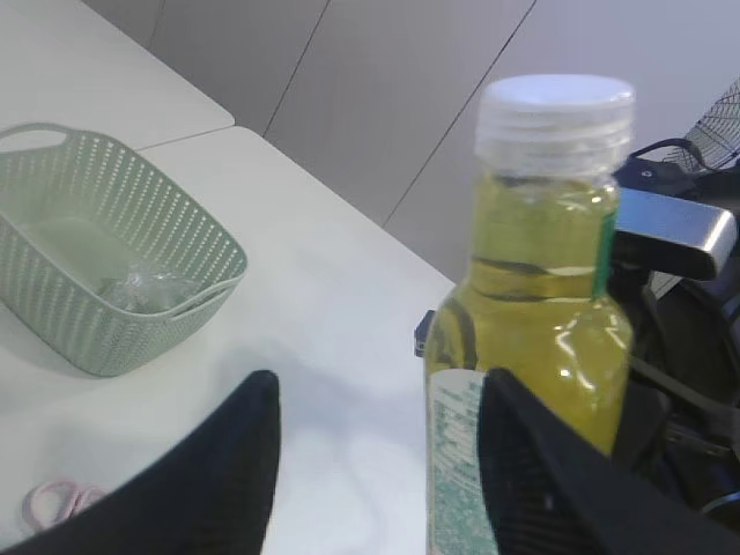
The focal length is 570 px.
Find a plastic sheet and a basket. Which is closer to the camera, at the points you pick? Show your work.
Plastic sheet: at (143, 289), depth ≈ 49.0 cm
Basket: at (172, 231), depth ≈ 54.0 cm
Depths: 49.0 < 54.0
Closer: plastic sheet
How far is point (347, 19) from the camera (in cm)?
129.7
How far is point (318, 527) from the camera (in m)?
0.449
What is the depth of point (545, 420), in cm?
9.4
